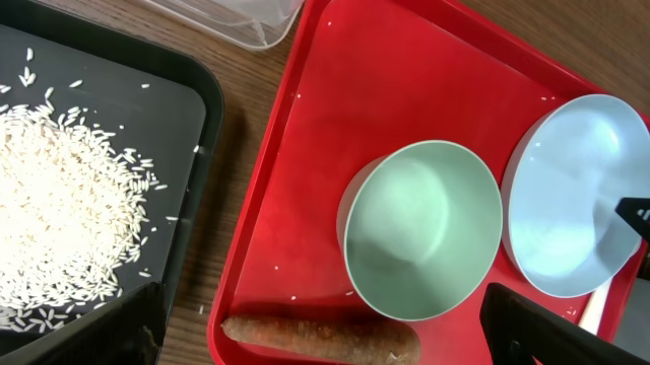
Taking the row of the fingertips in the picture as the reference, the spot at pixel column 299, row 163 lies above it.
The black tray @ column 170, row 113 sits 15.7 centimetres from the gripper's fingertips.
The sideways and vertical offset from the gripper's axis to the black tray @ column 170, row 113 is 9.3 centimetres to the left and 2.4 centimetres up.
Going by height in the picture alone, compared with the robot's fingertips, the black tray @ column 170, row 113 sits higher.
